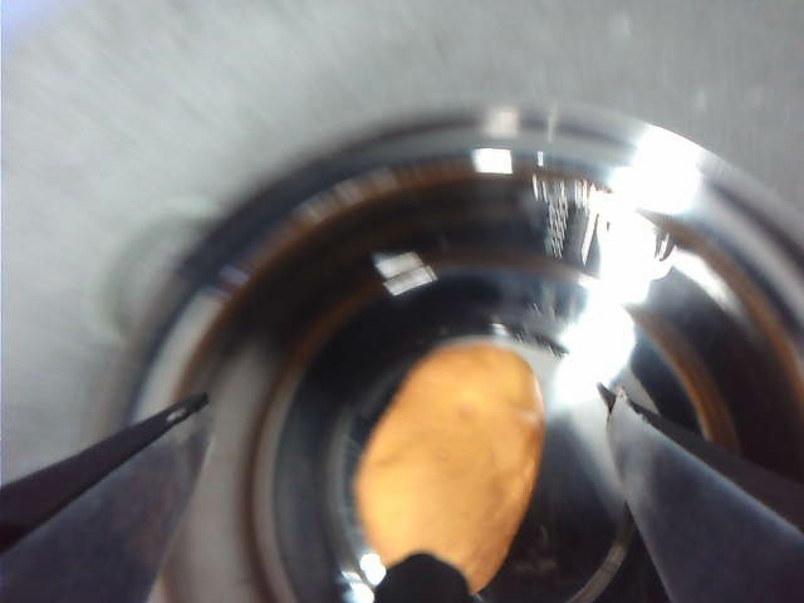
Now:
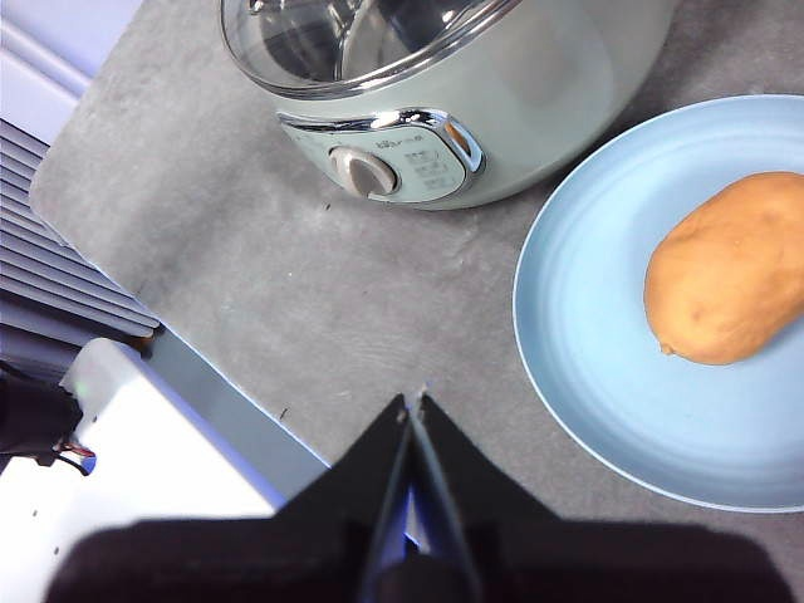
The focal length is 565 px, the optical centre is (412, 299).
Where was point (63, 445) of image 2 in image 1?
out of view
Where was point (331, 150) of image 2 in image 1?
out of view
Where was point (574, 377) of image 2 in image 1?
out of view
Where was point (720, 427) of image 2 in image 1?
out of view
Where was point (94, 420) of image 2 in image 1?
out of view
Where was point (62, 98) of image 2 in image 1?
out of view
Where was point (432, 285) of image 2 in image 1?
out of view
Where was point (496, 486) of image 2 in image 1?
on the gripper
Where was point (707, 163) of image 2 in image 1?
out of view
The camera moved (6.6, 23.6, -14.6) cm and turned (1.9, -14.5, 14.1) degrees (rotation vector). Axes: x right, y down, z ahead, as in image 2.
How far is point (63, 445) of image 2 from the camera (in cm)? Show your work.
Match in image 1: out of view, so can't triangulate
Depth ≈ 49.0 cm
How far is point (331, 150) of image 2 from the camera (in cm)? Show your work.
Match in image 1: out of view, so can't triangulate
Depth ≈ 31.1 cm
